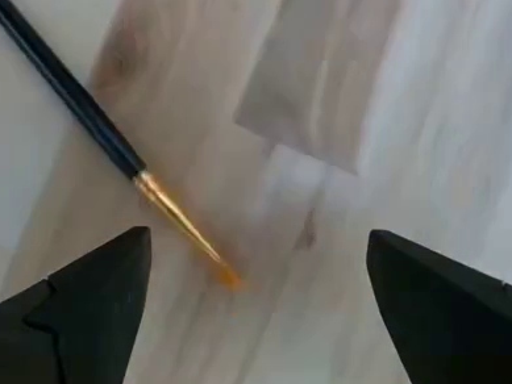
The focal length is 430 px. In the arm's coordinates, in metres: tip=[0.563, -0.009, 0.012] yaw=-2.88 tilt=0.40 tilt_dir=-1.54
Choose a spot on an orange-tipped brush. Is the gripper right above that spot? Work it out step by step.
Orange-tipped brush: pixel (82, 105)
Going straight down, the gripper lands at: (249, 236)
Error right in the image ≈ -0.049 m
Error up in the image ≈ 0.038 m
Image right, in the arm's axes = (cos(yaw), sin(yaw)) = (cos(-2.88), sin(-2.88)) = (-0.966, -0.259)
Image up, in the arm's axes = (-sin(yaw), cos(yaw)) = (0.259, -0.966)
Move = error right × image right + error up × image up = -0.049 × (-0.966, -0.259) + 0.038 × (0.259, -0.966) = (0.057, -0.024) m
Goal = tip + move = (0.563, -0.009) + (0.057, -0.024) = (0.620, -0.033) m
Distance to move = √(0.057² + (-0.024)²) = 0.062 m
Lined up (within 0.02 m)? 0.062 ≥ 0.02, so no
